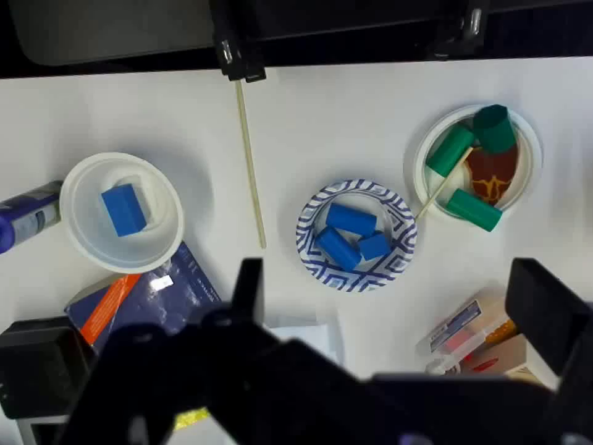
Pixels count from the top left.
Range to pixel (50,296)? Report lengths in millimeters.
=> 665 millimeters.
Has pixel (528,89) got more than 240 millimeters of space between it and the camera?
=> Yes.
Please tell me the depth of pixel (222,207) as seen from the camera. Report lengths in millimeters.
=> 604 millimeters.
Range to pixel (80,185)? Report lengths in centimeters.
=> 57.2 centimeters.
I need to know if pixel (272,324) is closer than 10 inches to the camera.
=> No.
